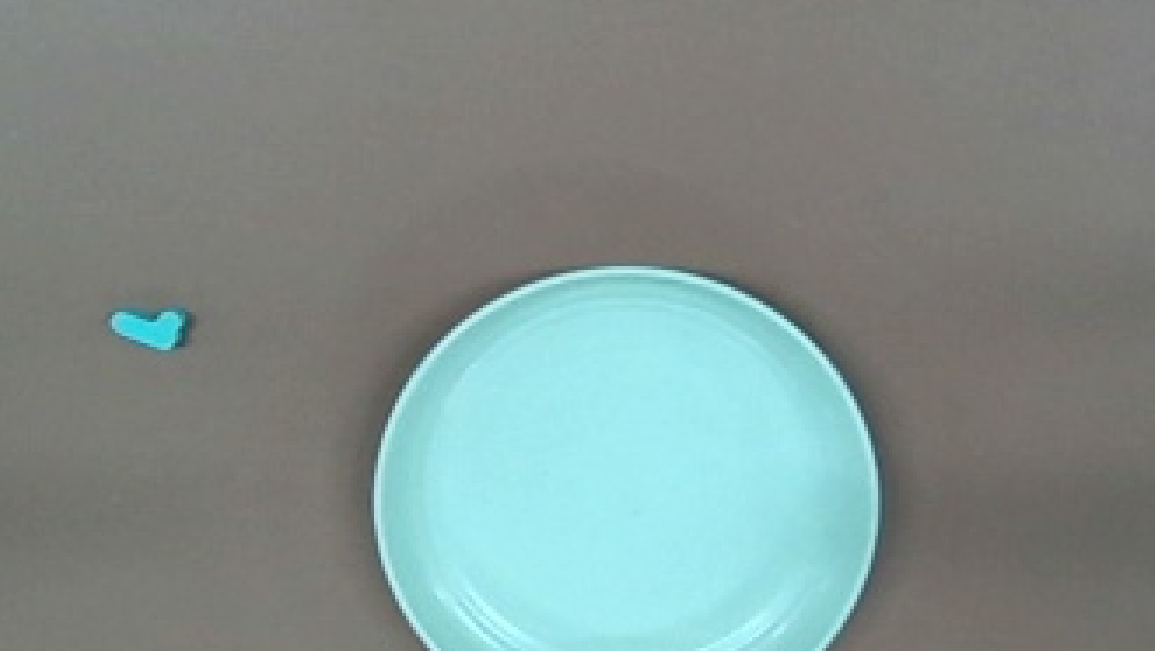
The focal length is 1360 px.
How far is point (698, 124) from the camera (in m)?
0.51
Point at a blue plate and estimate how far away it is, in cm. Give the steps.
Location: (628, 481)
Opposite edges: (376, 502), (876, 502)
Size in the image = 876 − 376 = 500 px
Physical size ≈ 19.7 cm
Depth = focal length × physical size ÷ size in the image = 1360 × 19.7 ÷ 500 = 53.6 cm
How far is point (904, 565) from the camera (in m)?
0.56
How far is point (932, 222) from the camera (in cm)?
52.4
